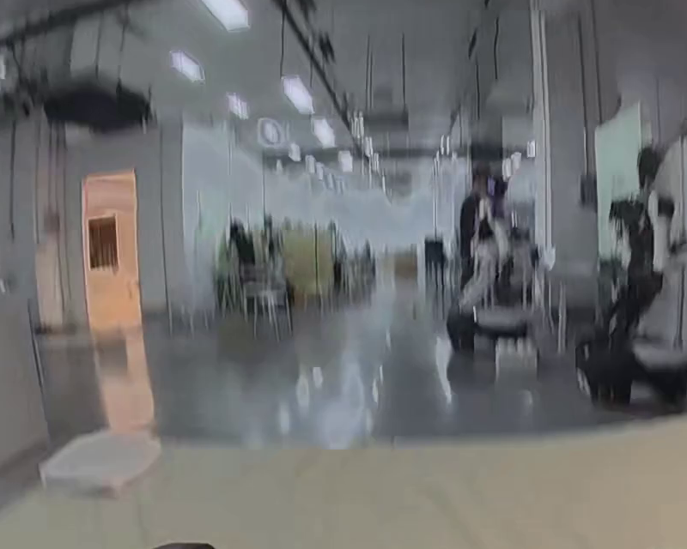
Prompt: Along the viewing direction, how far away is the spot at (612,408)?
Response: around 2435 millimeters

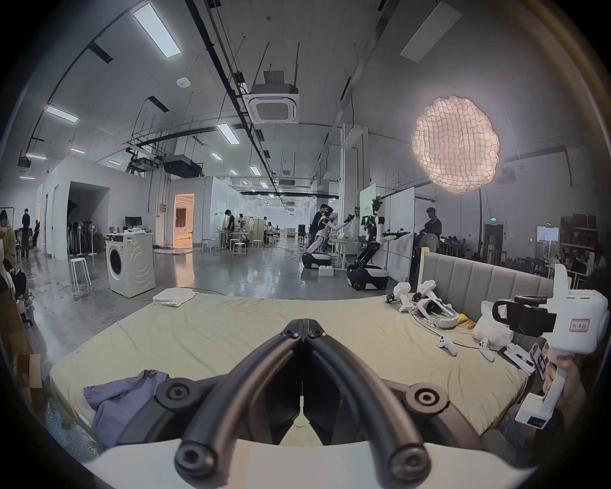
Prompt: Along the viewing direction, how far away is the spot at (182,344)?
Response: around 559 millimeters

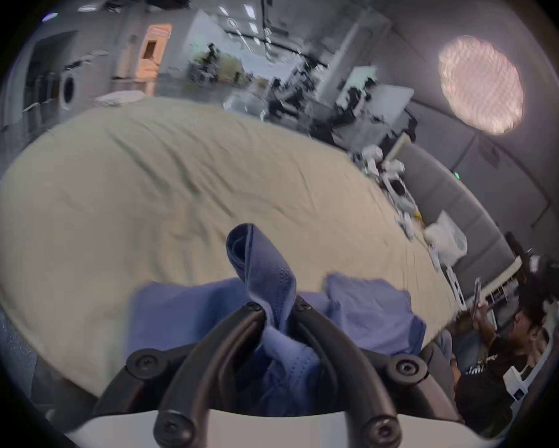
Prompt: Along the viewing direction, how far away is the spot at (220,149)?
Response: around 443 millimeters

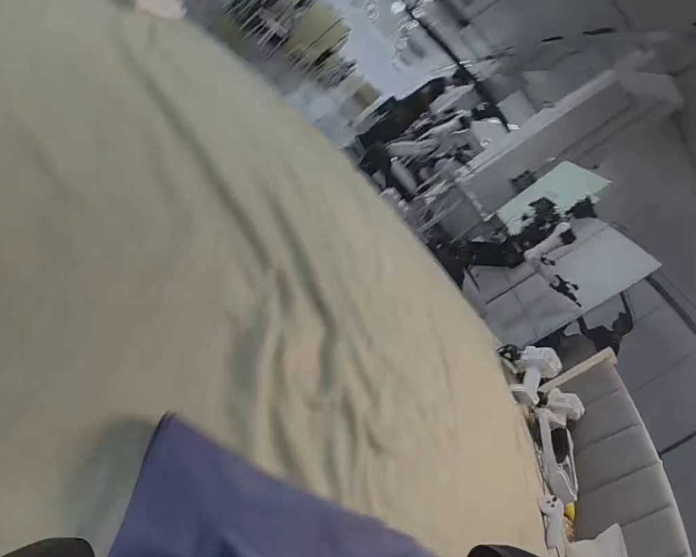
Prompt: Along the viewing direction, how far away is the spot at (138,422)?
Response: around 154 millimeters

